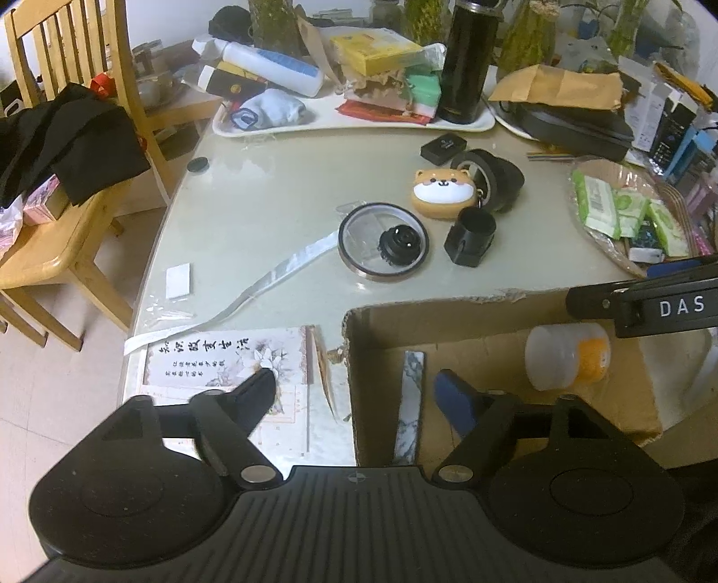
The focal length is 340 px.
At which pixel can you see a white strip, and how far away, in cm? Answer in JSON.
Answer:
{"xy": [251, 287], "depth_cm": 30.0}

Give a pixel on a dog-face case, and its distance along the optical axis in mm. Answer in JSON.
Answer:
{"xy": [444, 189], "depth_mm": 309}

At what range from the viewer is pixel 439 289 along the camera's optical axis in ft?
0.997

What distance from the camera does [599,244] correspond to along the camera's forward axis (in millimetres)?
322

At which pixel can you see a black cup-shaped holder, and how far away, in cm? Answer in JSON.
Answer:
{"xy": [471, 238], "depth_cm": 28.2}

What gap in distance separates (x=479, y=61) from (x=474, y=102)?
6.9 cm

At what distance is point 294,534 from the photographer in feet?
0.145

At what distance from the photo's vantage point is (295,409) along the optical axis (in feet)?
0.818

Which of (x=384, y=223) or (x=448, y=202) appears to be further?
(x=384, y=223)

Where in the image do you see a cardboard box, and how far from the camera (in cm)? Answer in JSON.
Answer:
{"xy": [449, 310], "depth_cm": 22.3}

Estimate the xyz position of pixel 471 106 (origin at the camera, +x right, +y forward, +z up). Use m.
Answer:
(0.169, 0.414, 0.284)

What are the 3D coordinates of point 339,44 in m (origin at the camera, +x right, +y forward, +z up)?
(-0.024, 0.375, 0.363)

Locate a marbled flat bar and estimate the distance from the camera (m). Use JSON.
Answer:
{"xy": [411, 404], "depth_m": 0.237}

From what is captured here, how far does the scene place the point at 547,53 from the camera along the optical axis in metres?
0.427

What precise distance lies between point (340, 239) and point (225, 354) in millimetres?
147

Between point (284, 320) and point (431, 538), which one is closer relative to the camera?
point (431, 538)

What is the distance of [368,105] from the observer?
17.32 inches

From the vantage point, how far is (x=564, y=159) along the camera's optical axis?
1.358 ft

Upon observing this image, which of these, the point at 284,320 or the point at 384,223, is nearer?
the point at 284,320

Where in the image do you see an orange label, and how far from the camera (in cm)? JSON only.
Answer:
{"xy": [593, 360], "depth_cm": 21.0}

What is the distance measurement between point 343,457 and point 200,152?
43.1cm

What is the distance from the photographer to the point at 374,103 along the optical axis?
0.419 m

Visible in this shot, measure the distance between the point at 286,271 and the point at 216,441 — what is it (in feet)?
0.813
